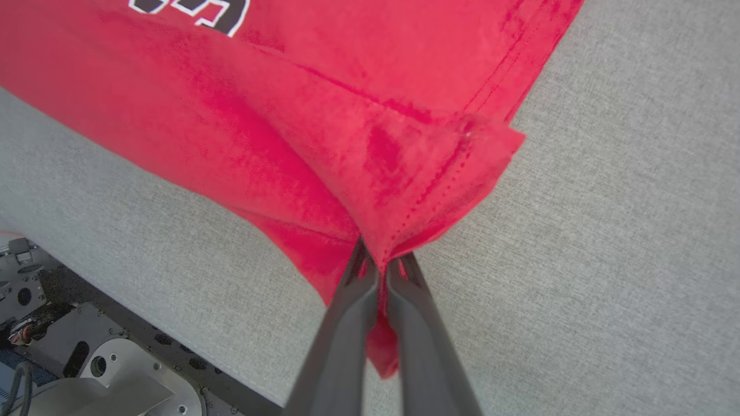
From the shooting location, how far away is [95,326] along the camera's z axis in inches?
16.38

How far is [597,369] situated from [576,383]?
0.01m

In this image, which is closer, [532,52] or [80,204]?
[532,52]

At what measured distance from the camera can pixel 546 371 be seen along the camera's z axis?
16.4 cm

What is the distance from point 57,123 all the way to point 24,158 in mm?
41

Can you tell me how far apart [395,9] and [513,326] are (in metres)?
0.18

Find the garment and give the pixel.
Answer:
(319, 110)

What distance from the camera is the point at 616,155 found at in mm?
165

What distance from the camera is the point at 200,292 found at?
193 millimetres

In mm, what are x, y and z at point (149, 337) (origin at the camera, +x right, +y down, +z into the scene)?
(-311, 183, 427)

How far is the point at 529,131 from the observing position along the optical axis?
0.17 m

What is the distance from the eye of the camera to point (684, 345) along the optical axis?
157 millimetres

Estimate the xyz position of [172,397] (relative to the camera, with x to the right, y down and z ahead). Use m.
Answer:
(-0.252, 0.242, 0.383)

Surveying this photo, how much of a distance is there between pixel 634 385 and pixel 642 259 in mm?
67

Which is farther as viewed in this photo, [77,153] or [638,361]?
[77,153]

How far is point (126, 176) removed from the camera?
19.6cm

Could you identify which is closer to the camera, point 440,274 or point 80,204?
point 440,274

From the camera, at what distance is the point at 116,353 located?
40.1 cm
